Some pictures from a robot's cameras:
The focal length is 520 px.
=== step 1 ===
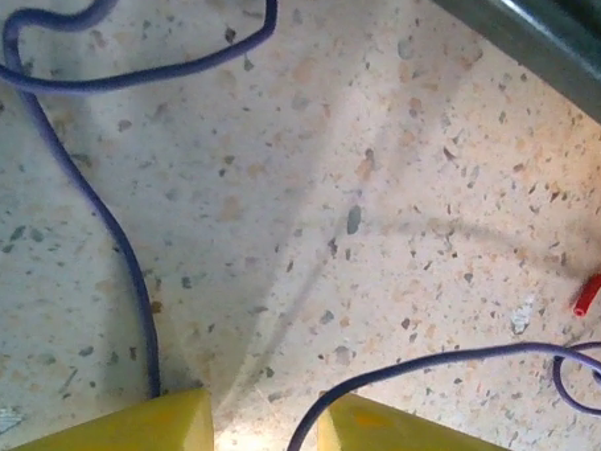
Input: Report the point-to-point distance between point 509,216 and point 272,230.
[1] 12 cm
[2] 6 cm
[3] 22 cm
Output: [2] 6 cm
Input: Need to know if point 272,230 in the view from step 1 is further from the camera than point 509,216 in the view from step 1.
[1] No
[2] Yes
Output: [1] No
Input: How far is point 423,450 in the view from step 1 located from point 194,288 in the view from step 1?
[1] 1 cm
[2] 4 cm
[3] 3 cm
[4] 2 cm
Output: [2] 4 cm
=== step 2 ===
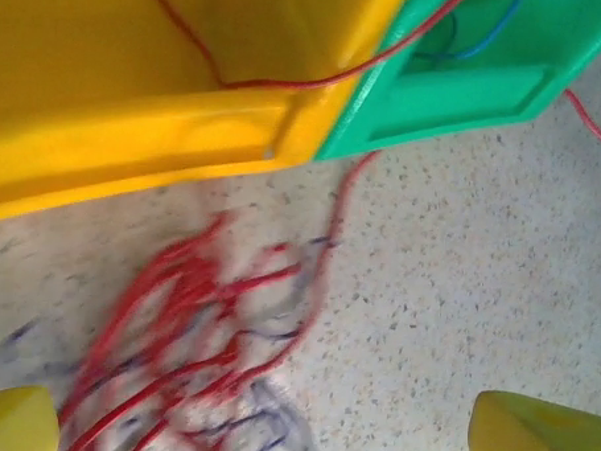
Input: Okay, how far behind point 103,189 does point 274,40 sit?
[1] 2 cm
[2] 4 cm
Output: [1] 2 cm
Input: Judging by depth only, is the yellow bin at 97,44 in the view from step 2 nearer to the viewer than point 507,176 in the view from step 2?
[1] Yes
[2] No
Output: [1] Yes
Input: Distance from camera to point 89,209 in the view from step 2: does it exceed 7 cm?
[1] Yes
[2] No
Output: [1] Yes
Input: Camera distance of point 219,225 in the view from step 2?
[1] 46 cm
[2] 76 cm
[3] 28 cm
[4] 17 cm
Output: [4] 17 cm
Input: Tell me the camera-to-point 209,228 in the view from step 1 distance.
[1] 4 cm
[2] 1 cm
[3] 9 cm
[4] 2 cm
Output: [3] 9 cm
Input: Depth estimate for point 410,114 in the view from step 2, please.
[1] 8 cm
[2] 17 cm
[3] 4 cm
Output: [2] 17 cm
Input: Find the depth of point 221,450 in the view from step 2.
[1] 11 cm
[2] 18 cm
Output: [2] 18 cm
